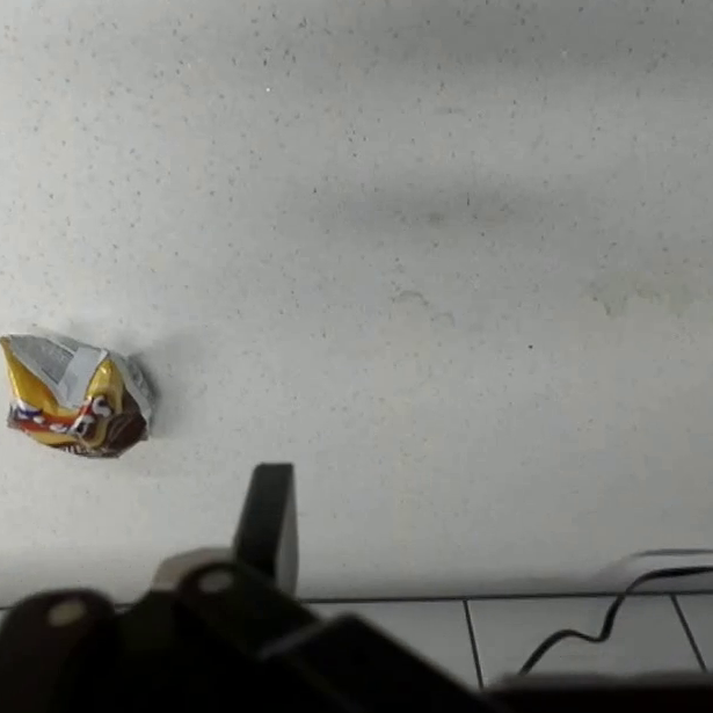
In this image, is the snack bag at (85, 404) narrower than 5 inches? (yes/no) yes
